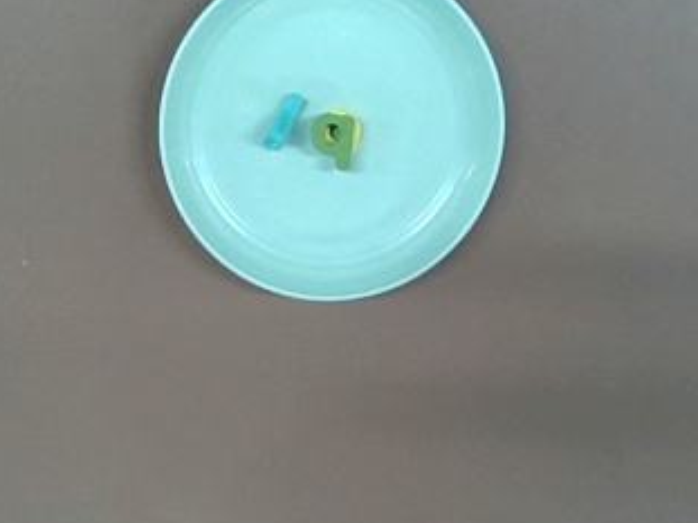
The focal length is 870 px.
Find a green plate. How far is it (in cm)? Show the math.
Pixel: (400, 205)
Edges: (160, 127), (506, 127)
Size in the image = 506 - 160 = 346 px
Real size ≈ 19.9 cm
Distance = focal length × real size / size in the image = 870 × 19.9 / 346 = 50.0 cm
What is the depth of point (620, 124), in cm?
52.2
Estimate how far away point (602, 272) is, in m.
0.550
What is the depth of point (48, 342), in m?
0.562
